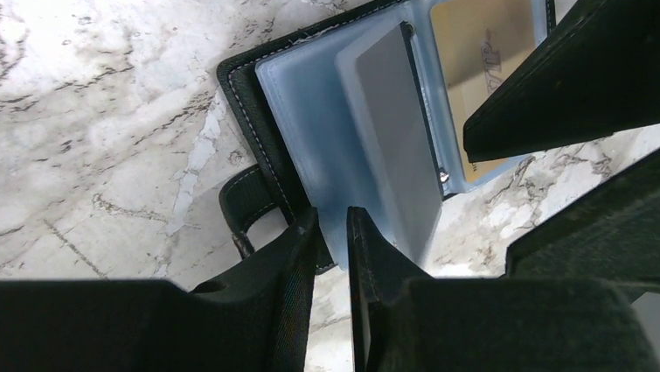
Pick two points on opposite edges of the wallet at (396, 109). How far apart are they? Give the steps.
Actual size ≈ 10.2 cm
Edge pixels: (357, 8), (438, 217)
Size in the image = √((438 − 357)² + (217 − 8)²) = 224 px
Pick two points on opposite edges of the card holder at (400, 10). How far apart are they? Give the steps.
Actual size ≈ 10.0 cm
Edge pixels: (357, 8), (437, 215)
Size in the image = √((437 − 357)² + (215 − 8)²) = 222 px
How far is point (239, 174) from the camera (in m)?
0.148
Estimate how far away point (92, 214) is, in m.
0.133
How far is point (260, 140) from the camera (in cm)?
14.2
